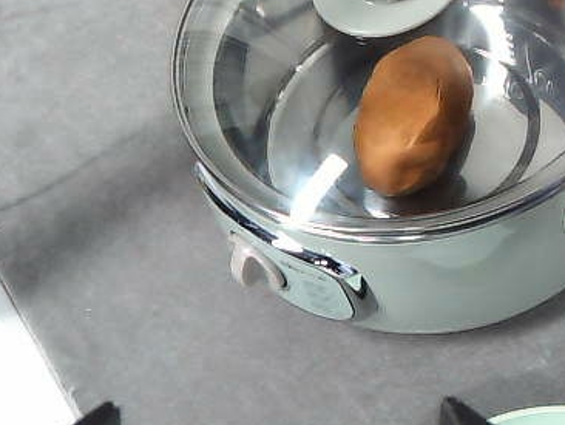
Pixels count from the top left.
**Question:** Give an estimate of the overall length of the orange-brown potato.
A: 36.4 cm
B: 17.8 cm
C: 74.1 cm
D: 8.8 cm
**Answer:** D

**Question:** how far away is the orange-brown potato from the camera in this shot
A: 63.7 cm
B: 11.6 cm
C: 20.5 cm
D: 36.1 cm
**Answer:** D

**Question:** How wide is the orange-brown potato, for grasping purposes?
A: 6.1 cm
B: 1.4 cm
C: 12.7 cm
D: 2.9 cm
**Answer:** A

